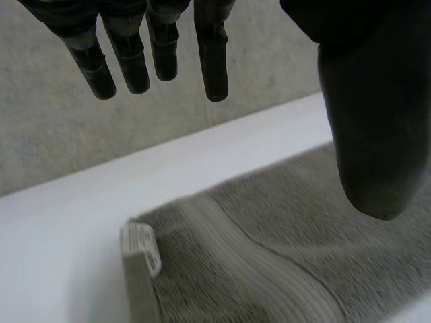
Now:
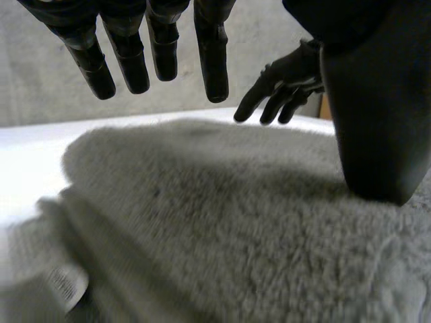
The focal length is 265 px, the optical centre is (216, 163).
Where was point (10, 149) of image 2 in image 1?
[232, 143]
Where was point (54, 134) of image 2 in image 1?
[246, 128]
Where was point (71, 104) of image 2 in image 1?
[242, 103]
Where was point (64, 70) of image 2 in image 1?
[236, 76]
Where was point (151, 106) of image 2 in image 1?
[296, 92]
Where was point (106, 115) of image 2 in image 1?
[265, 107]
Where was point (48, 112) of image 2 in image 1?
[228, 112]
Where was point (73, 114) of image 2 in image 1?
[243, 110]
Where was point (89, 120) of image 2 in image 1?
[255, 113]
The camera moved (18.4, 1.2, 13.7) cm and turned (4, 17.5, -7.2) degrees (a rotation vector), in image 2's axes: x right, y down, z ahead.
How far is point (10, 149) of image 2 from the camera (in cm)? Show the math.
In image 1: (232, 143)
Lens distortion: small
Corrected for the turn = (232, 143) rotated by (-4, -17.5, 7.2) degrees = (151, 158)
Disparity in x = 151 - 10 = 141 px
Pixels from centre = 151 - 216 = -65 px
Depth = (focal length × move right - pixels from centre × move ahead) / disparity = (265 × 18.4 - (-65) × 13.7) / 141 = (4876 - (-890.5)) / 141 = 5766.5 / 141 = 40.9 cm
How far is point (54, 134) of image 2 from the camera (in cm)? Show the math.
In image 1: (246, 128)
Lens distortion: small
Corrected for the turn = (246, 128) rotated by (-4, -17.5, 7.2) degrees = (168, 145)
Disparity in x = 168 - 54 = 114 px
Pixels from centre = 168 - 216 = -48 px
Depth = (focal length × move right - pixels from centre × move ahead) / disparity = (265 × 18.4 - (-48) × 13.7) / 114 = (4876 - (-657.6)) / 114 = 5533.6 / 114 = 48.5 cm
